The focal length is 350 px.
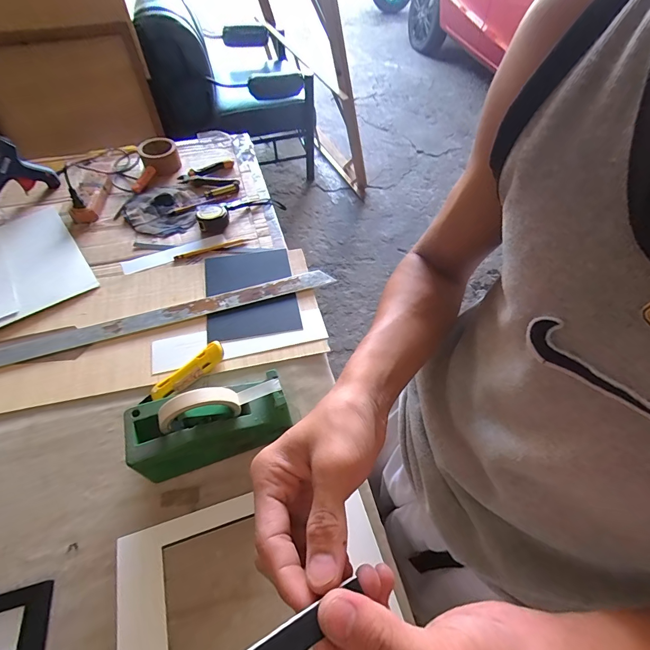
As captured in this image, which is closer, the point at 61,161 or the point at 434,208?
the point at 61,161

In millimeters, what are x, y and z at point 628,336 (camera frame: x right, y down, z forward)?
(142, 5, 163)

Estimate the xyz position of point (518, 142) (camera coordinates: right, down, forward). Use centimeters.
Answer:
(10.8, -10.2, 19.6)

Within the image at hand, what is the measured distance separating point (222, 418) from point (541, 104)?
0.435 m

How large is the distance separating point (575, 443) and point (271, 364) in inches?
17.73

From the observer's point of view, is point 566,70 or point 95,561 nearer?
point 566,70

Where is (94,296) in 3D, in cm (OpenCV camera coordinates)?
(-42.9, -5.4, 65.0)

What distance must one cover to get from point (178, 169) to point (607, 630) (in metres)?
1.080

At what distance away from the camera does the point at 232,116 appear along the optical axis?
1.828 m

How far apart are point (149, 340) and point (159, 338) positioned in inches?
0.67

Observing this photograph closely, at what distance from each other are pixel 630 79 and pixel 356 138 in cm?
219.7

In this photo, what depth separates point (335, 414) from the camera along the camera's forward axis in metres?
0.211

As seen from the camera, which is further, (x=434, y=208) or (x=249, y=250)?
(x=434, y=208)

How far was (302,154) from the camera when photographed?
7.196 ft

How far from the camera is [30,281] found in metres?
0.676

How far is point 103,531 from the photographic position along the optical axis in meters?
0.443

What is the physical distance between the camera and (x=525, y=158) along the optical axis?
19.1 centimetres

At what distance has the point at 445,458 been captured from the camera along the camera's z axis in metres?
0.332

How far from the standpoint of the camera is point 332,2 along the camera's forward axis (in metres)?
1.400

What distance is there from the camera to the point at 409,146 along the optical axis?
8.401 feet

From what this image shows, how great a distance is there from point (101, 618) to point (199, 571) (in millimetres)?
109

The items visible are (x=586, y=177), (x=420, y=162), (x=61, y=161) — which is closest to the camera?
(x=586, y=177)

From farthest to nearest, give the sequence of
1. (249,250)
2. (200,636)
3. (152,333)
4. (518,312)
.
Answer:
1. (249,250)
2. (152,333)
3. (200,636)
4. (518,312)
